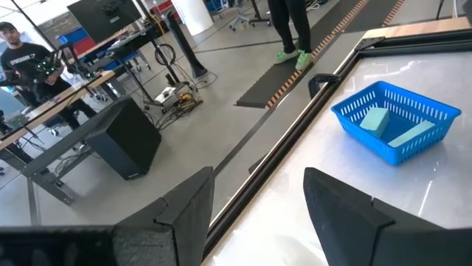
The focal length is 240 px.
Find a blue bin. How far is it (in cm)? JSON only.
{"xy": [411, 108], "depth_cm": 40.4}
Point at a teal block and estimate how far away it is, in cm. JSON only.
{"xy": [425, 125], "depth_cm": 37.2}
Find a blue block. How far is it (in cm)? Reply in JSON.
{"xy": [374, 123], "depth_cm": 41.7}
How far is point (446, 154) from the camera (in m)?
0.35
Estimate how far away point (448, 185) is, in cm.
32.1
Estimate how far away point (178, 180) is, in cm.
202.3
